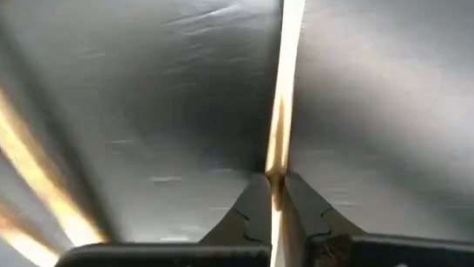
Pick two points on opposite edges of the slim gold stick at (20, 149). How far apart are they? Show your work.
Actual span ≈ 1.2 cm
Edge pixels: (8, 158), (34, 139)
Span in the image = √((34 − 8)² + (158 − 139)²) = 32 px
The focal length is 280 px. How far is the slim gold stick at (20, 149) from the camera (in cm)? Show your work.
Distance = focal length × actual span / span in the image = 280 × 1.2 / 32 = 10.5 cm
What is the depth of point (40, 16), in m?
0.097
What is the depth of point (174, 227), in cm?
12.7
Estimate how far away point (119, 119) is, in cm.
11.0
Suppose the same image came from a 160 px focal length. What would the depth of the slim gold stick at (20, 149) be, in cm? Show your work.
Distance = focal length × actual span / span in the image = 160 × 1.2 / 32 = 6.0 cm
